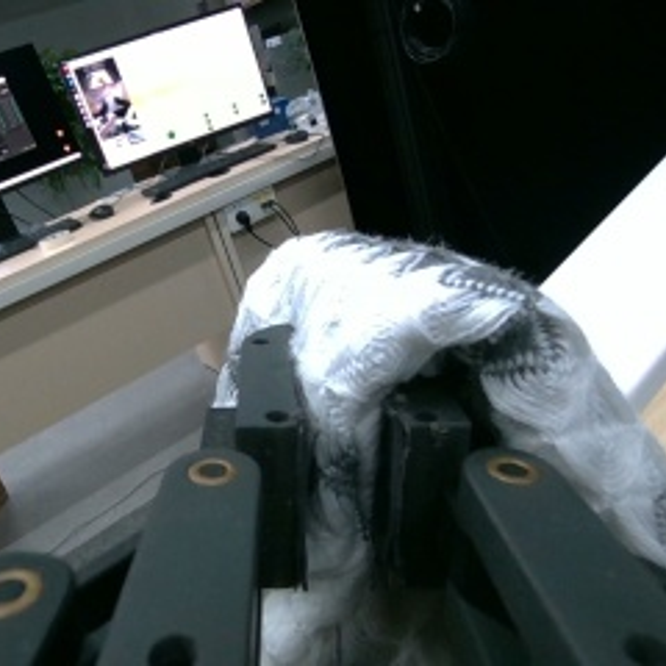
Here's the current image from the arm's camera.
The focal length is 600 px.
(1) To put the cloth at (387,326) where the monitor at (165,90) is, should it go right or left in the photo?
A) right B) left
Solution: B
(2) From the camera's viewpoint, does the cloth at (387,326) sit closer or farther than the monitor?
A) farther B) closer
Solution: B
(3) For the cloth at (387,326) to reach the monitor, which vertical direction in the image does it need to move?
A) down B) up
Solution: B
